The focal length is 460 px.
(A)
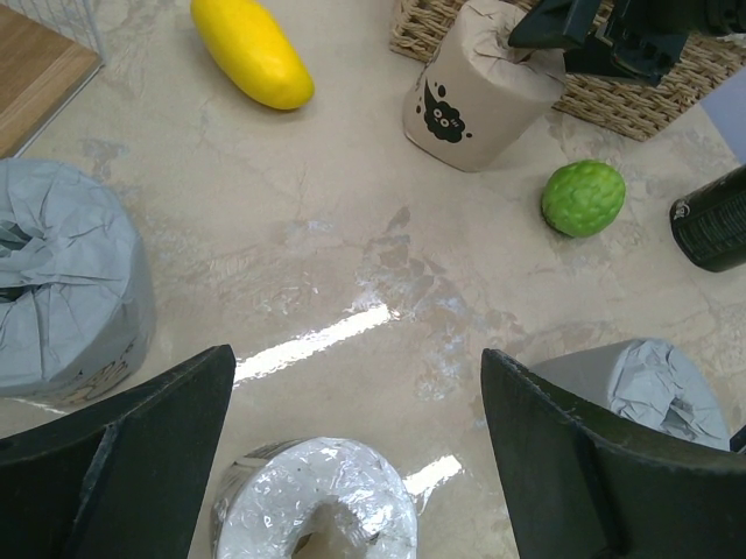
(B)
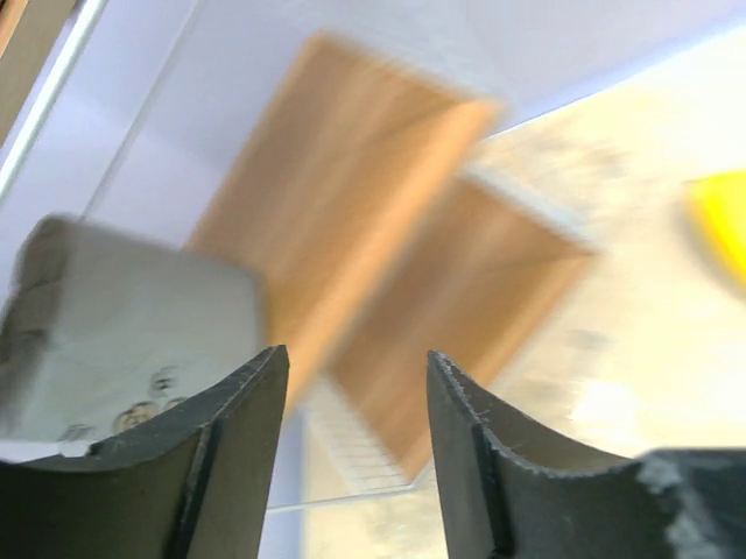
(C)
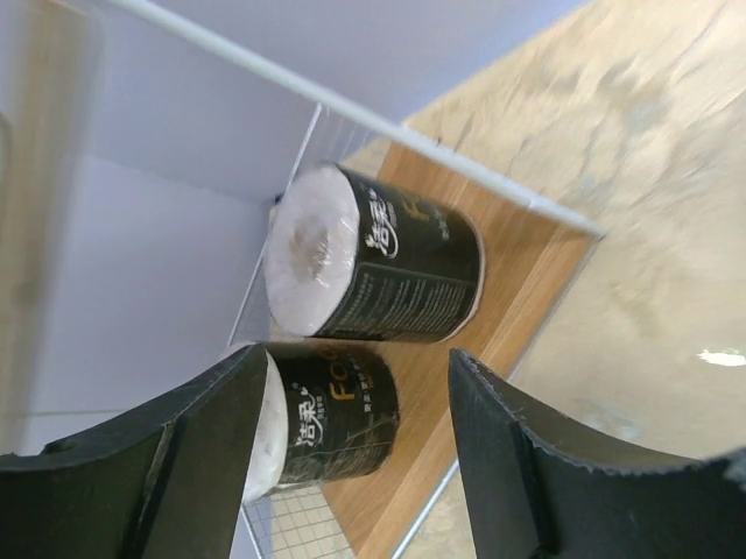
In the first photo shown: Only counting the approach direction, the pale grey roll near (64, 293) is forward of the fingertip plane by 5.0 cm.
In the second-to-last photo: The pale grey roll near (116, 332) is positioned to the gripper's left.
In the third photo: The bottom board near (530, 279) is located 15.2 cm from the end effector's fingertips.
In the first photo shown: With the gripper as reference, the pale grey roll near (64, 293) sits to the left.
